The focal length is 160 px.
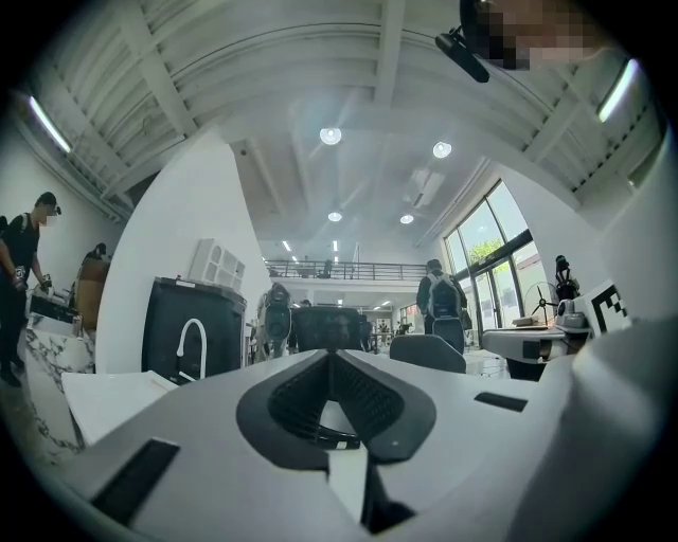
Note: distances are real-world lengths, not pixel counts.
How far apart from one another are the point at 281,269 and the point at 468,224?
25.347 feet

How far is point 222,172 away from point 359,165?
161.85 inches

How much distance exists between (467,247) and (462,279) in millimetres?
1240

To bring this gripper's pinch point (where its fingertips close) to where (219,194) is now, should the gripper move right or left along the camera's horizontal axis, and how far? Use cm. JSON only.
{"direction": "left", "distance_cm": 197.8}

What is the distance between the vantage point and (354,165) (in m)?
4.698

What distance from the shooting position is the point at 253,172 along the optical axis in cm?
478.4

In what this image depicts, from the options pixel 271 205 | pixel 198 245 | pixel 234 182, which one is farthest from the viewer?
pixel 271 205

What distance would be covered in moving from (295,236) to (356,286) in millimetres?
3644

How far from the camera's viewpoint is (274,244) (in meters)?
7.187

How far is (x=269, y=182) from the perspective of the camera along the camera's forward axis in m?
5.311

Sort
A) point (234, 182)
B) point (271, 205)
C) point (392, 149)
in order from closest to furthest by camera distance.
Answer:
point (234, 182)
point (392, 149)
point (271, 205)

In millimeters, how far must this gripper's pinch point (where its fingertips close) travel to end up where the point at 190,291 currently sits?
1051

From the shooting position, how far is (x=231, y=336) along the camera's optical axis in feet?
2.769

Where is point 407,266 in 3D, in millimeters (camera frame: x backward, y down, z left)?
(-6846, -236, -3090)

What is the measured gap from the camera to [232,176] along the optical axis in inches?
94.01

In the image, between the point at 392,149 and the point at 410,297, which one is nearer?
the point at 392,149

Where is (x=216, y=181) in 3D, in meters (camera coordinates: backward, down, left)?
(-2.000, -1.455, 1.966)

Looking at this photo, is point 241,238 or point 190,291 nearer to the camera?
point 190,291

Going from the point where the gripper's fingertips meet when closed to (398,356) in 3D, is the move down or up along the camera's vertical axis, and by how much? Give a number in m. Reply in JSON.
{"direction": "down", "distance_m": 0.423}

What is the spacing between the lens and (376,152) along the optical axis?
162.88 inches

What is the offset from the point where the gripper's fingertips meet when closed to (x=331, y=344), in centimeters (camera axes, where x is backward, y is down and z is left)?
(-83.1, 40.3, 5.5)

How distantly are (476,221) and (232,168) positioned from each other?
7069 millimetres

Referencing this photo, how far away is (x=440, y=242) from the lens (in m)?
6.112

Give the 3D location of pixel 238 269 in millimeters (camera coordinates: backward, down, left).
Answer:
(-2600, -37, 1792)

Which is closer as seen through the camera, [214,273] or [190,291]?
[190,291]

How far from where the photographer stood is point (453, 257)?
18.616 feet

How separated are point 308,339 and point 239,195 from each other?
10.440ft
